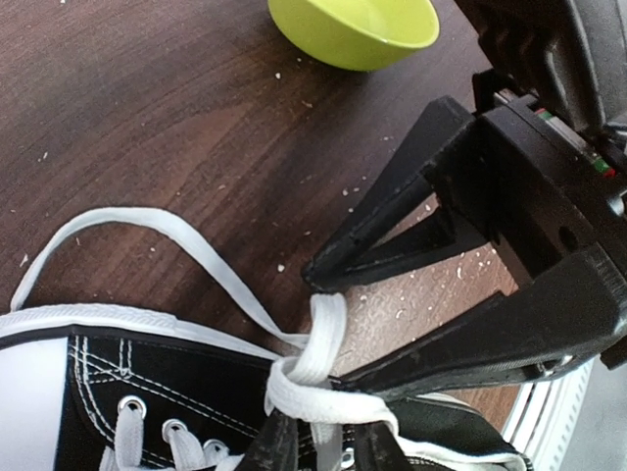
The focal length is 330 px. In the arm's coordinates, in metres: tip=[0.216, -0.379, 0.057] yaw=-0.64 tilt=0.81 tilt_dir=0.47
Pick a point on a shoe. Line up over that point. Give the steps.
Shoe: pixel (112, 388)
Going straight down, the gripper lands at: (325, 416)
Error right in the picture ≈ -0.065 m
Error up in the picture ≈ 0.005 m
Picture right, in the arm's axes = (cos(yaw), sin(yaw)) = (cos(-0.64), sin(-0.64)) = (0.802, -0.597)
Picture up, in the arm's axes = (-sin(yaw), cos(yaw)) = (0.597, 0.802)
Move = error right * picture right + error up * picture up = -0.065 * (0.802, -0.597) + 0.005 * (0.597, 0.802) = (-0.049, 0.043) m
Goal = tip + move = (0.216, -0.379) + (-0.049, 0.043) = (0.167, -0.336) m
Distance to move = sqrt((-0.049)^2 + 0.043^2) = 0.065 m
Lined up already (within 0.02 m)? 0.065 >= 0.02, so no
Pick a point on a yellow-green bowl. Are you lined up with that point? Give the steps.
Yellow-green bowl: pixel (354, 34)
Going straight down, the gripper lands at: (325, 416)
Error right in the picture ≈ 0.012 m
Error up in the picture ≈ 0.161 m
Picture right, in the arm's axes = (cos(yaw), sin(yaw)) = (cos(-0.64), sin(-0.64)) = (0.802, -0.597)
Picture up, in the arm's axes = (-sin(yaw), cos(yaw)) = (0.597, 0.802)
Move = error right * picture right + error up * picture up = 0.012 * (0.802, -0.597) + 0.161 * (0.597, 0.802) = (0.106, 0.122) m
Goal = tip + move = (0.216, -0.379) + (0.106, 0.122) = (0.322, -0.257) m
Distance to move = sqrt(0.106^2 + 0.122^2) = 0.162 m
Lined up (within 0.02 m)? 0.162 >= 0.02, so no
